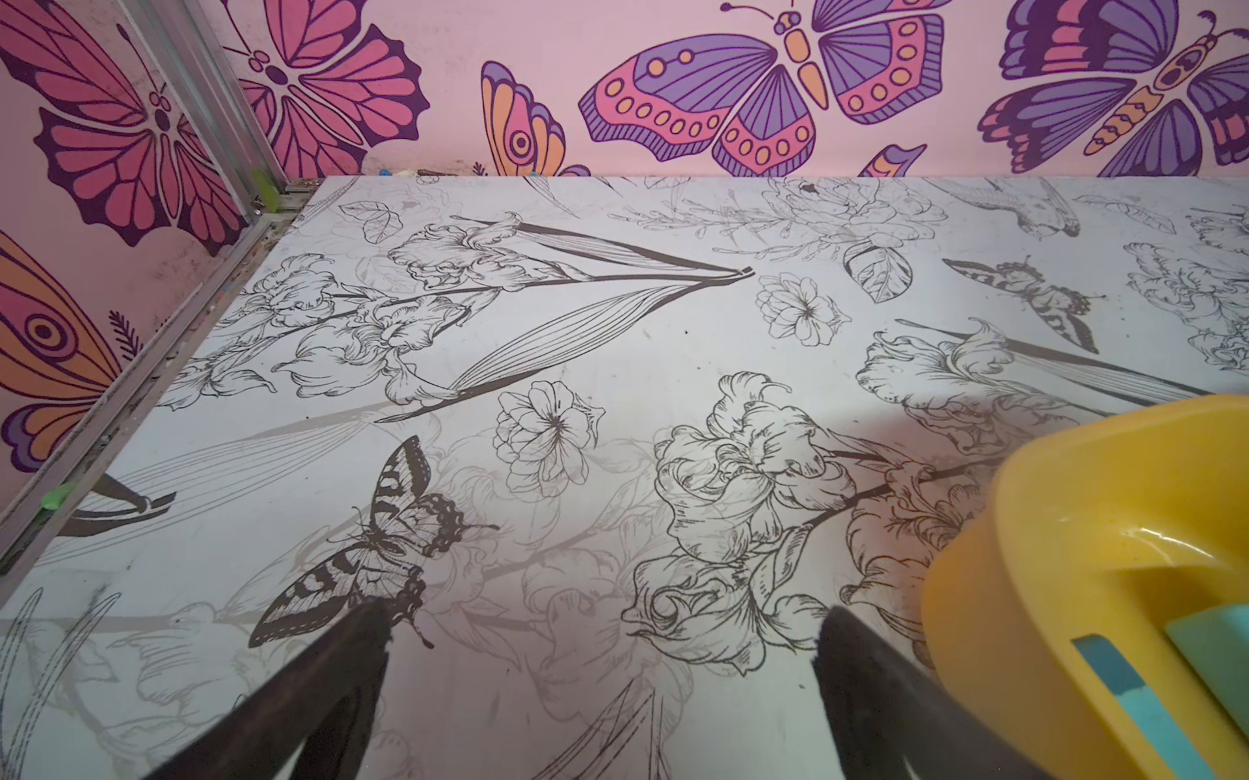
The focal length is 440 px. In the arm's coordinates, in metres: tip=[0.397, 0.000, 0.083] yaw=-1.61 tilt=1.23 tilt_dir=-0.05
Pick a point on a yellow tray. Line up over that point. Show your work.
Yellow tray: at (1103, 545)
Where the gripper would land: (610, 704)
Error right in the image ≈ 0.205 m
Error up in the image ≈ 0.048 m
Image right, in the arm's axes = (cos(yaw), sin(yaw)) = (cos(-1.61), sin(-1.61)) = (-0.039, -0.999)
Image up, in the arm's axes = (-sin(yaw), cos(yaw)) = (0.999, -0.039)
Move = error right · image right + error up · image up = 0.205 · (-0.039, -0.999) + 0.048 · (0.999, -0.039) = (0.040, -0.207) m
New position = tip + move = (0.397, 0.000) + (0.040, -0.207) = (0.437, -0.207) m
Distance to move = √(0.040² + (-0.207)²) = 0.211 m
Lined up to begin with (within 0.02 m)? 0.211 ≥ 0.02, so no
